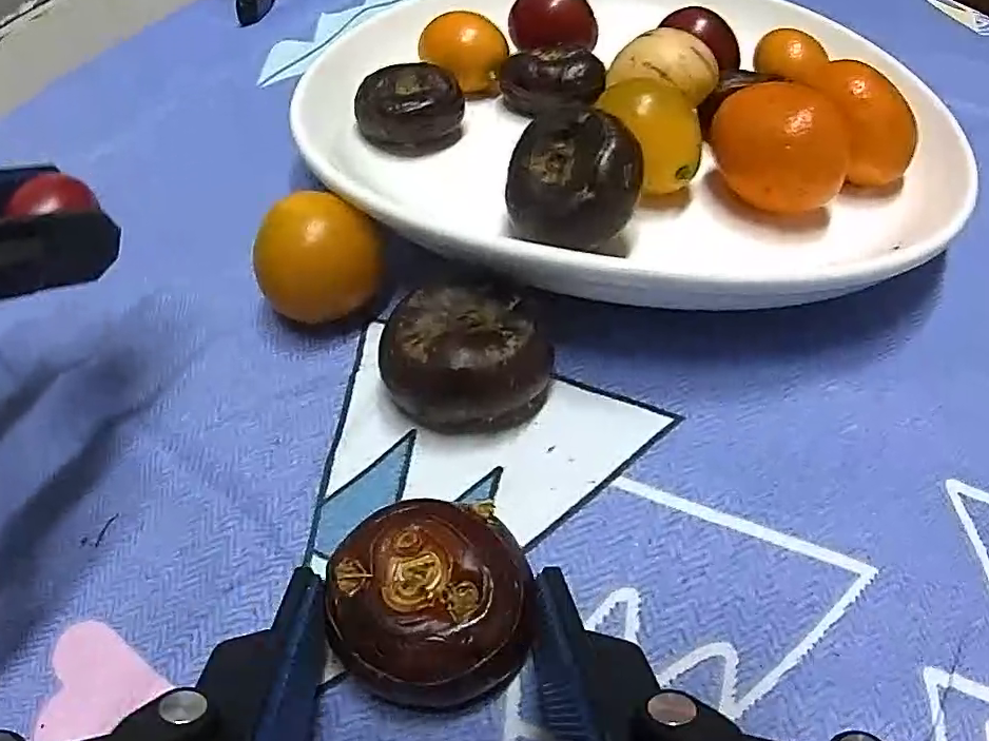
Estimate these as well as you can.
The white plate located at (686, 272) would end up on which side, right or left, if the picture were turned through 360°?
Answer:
right
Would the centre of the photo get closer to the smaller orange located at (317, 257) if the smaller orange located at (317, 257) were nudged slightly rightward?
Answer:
yes
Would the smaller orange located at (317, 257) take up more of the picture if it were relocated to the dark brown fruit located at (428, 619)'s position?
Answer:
yes
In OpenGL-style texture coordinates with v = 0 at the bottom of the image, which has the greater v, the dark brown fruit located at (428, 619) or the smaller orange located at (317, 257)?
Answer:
the smaller orange
